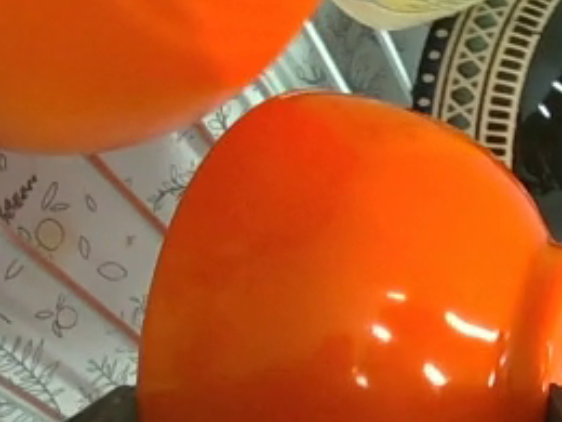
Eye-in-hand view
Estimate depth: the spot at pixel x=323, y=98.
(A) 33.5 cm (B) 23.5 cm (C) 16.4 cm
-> C
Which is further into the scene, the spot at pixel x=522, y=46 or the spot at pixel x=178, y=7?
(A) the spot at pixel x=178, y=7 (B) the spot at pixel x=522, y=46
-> B
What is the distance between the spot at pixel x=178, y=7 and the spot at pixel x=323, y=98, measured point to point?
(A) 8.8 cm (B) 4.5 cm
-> B
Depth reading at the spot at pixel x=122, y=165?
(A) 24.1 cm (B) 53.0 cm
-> A
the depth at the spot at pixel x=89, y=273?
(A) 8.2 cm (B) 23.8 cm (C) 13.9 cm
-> B
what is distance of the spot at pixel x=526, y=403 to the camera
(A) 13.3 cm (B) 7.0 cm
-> A
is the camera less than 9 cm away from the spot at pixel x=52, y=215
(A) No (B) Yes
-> A
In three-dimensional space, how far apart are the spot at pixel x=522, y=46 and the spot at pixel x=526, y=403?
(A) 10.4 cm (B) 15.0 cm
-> B
